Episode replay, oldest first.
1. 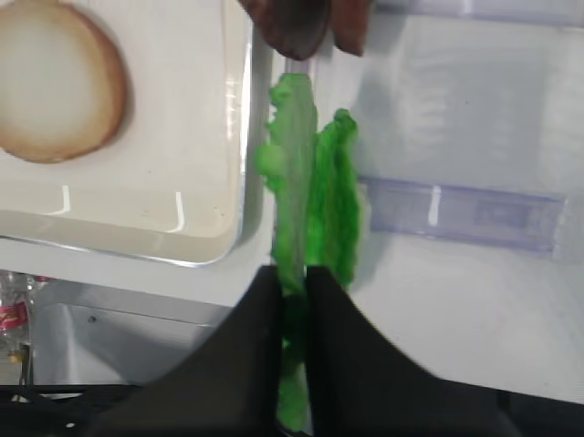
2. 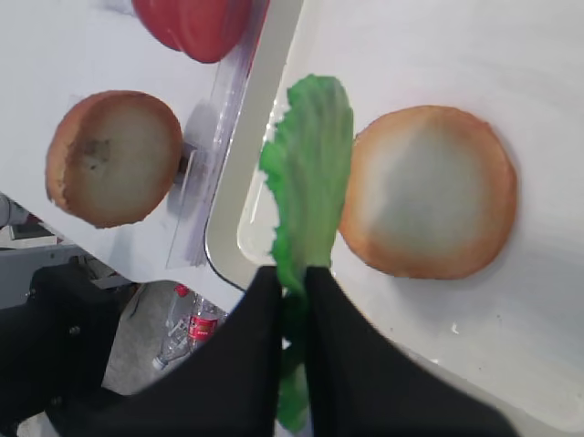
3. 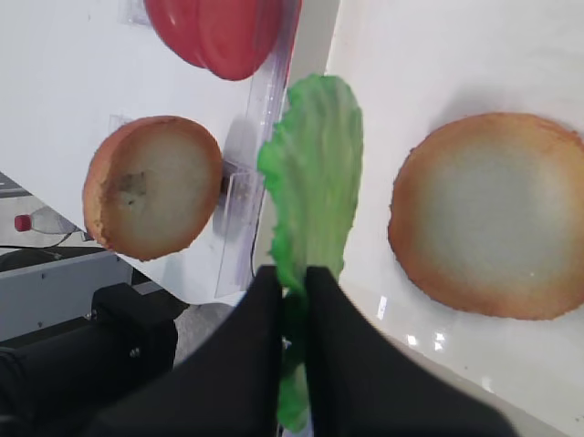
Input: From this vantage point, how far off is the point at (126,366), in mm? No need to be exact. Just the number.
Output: 379
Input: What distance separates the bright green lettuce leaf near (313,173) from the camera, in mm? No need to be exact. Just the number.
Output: 132
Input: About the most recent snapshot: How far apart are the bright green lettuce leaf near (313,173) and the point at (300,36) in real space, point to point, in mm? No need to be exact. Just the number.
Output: 143
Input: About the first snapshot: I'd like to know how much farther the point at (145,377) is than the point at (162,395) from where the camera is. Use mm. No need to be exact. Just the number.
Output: 554
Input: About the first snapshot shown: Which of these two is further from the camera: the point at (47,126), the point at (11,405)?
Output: point at (11,405)
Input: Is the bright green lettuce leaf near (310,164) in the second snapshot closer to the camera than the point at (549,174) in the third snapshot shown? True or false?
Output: True
